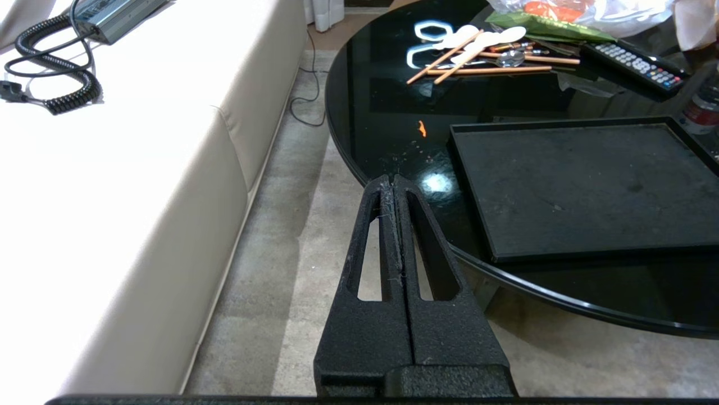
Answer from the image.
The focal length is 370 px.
- Tell me how far into the scene the point at (139,369) sits, measured from the camera. Tell me briefly.
- Somewhere near 51.2 centimeters.
- In this picture, how far from the camera is the point at (249,274)? Tell me briefly.
- 95.9 centimeters, roughly.
- Camera-to-point at (463,232) range? Answer in a sentence.
- The camera is 46.7 centimeters from the point at (463,232).
- Estimate, in the real 3D scene, the distance from the point at (333,202) to the point at (249,274). Tell me briefly.
- About 32.6 centimeters.
- the depth at the point at (683,59)? Tell me briefly.
- About 73.8 centimeters.
- depth from camera for the point at (333,202)
Tell me briefly.
- About 111.4 centimeters.
- So how far away from us is the point at (333,43) in this picture? Tell me briefly.
- 177.6 centimeters, roughly.
- Find out if the point at (191,153) is farther than 30 centimeters from the camera
(yes/no)
- yes
